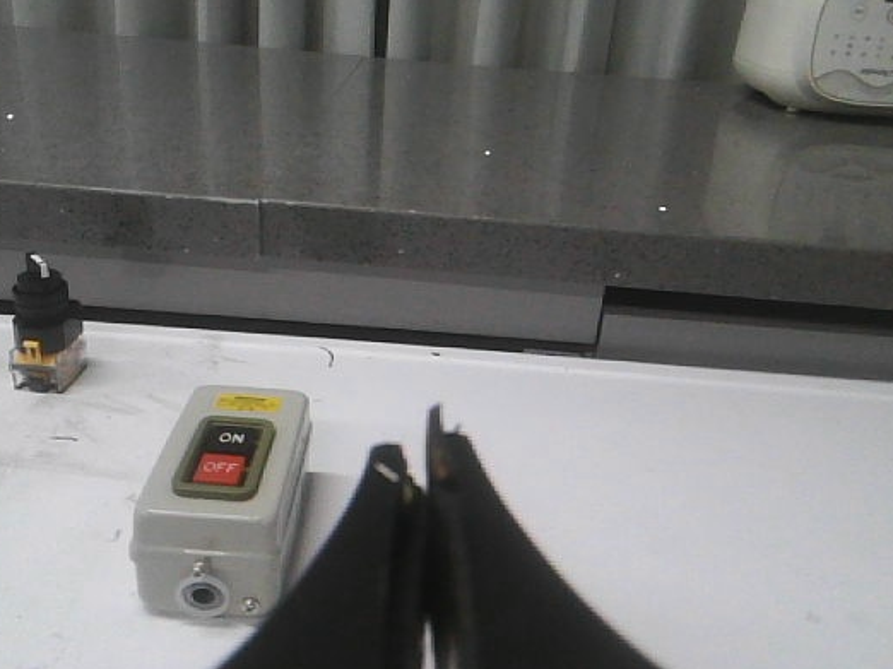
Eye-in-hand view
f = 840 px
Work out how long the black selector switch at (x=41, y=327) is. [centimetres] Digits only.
7
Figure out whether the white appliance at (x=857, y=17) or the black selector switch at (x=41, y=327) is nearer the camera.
black selector switch
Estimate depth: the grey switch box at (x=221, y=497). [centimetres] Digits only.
32
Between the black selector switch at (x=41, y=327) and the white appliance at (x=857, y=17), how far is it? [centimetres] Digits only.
79
